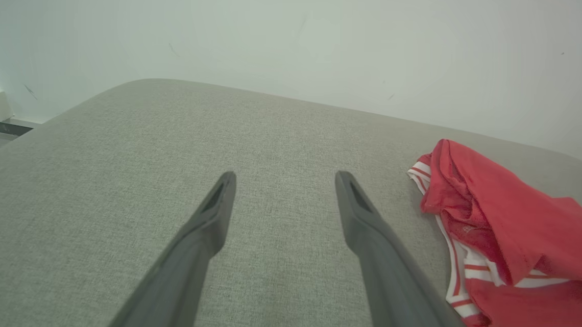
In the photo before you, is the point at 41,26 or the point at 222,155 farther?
the point at 41,26

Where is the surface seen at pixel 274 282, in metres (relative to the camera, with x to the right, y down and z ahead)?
(-0.012, 0.091, 0.183)

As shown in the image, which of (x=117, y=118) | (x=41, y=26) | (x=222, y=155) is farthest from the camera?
(x=41, y=26)

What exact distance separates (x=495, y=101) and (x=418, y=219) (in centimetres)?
63.7

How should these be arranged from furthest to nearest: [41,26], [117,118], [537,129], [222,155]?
1. [537,129]
2. [41,26]
3. [117,118]
4. [222,155]

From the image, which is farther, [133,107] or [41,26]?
[41,26]

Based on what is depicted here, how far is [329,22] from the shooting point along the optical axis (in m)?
0.583

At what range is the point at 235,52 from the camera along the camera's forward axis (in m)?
0.622

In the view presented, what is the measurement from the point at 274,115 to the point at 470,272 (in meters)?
0.307

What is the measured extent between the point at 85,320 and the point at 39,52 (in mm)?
838

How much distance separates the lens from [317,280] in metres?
0.189

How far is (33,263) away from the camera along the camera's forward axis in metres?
0.162

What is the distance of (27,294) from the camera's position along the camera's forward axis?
147mm

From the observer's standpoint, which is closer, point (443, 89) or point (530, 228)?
point (530, 228)

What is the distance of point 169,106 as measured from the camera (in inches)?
14.50

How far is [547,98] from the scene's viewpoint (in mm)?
657

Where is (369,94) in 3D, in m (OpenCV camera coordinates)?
(0.212, -0.185, 0.670)

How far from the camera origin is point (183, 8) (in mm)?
573

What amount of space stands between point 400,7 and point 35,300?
74.1 centimetres

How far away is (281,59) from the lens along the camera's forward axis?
0.628 metres

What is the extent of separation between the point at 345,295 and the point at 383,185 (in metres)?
0.139

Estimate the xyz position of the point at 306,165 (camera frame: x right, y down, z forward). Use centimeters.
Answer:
(1.9, 0.2, 28.7)

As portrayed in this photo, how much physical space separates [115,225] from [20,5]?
31.28 inches
